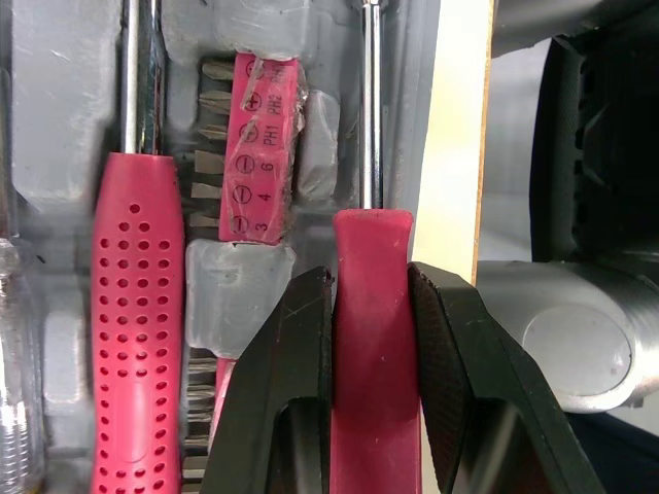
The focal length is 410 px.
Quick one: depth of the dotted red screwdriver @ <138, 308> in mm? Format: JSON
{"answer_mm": 96}
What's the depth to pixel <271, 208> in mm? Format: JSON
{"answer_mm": 104}
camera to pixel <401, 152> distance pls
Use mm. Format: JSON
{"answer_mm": 108}
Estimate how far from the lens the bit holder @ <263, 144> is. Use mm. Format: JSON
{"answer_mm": 103}
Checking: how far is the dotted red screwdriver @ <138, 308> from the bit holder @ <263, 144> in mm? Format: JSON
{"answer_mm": 51}
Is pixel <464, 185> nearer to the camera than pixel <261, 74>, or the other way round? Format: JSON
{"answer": "pixel <261, 74>"}
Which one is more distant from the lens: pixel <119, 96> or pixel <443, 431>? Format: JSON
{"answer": "pixel <119, 96>"}
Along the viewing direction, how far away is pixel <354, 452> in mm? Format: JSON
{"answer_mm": 79}
